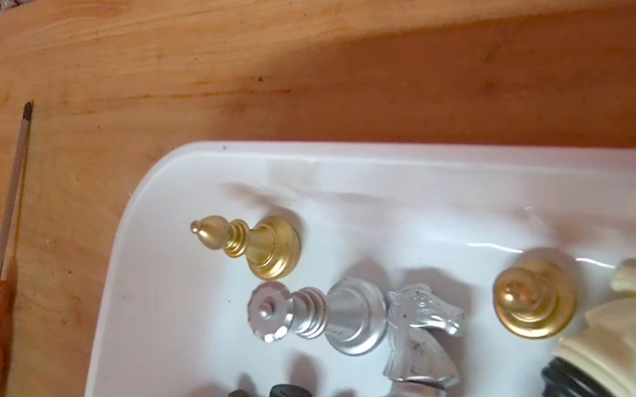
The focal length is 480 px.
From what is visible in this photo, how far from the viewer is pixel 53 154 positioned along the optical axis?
40.6 centimetres

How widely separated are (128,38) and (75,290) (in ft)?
0.59

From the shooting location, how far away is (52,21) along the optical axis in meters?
0.45

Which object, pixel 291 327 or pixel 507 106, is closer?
pixel 291 327

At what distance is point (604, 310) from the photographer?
0.488 feet

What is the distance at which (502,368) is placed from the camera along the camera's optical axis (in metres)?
0.17

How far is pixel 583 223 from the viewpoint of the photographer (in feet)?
0.48

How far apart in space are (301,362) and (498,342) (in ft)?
0.29

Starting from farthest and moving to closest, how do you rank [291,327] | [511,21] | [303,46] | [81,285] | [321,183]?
[81,285]
[303,46]
[511,21]
[321,183]
[291,327]

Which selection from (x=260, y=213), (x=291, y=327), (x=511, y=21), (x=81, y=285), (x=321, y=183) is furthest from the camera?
(x=81, y=285)

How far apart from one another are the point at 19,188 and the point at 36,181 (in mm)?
31

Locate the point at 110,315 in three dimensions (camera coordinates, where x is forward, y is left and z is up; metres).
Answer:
(0.211, 0.096, -0.051)

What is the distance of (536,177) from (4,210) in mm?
463

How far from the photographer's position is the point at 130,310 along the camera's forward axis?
219mm

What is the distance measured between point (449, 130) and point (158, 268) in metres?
0.14

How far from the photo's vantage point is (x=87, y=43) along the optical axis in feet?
1.33

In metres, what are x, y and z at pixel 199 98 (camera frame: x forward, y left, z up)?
(0.308, 0.074, 0.055)

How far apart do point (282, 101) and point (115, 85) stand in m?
0.17

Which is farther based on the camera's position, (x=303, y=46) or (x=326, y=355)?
(x=303, y=46)

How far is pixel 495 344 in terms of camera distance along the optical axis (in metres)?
0.17

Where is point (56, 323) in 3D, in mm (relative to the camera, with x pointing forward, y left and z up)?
(356, 205, -92)

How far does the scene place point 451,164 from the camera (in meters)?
0.13
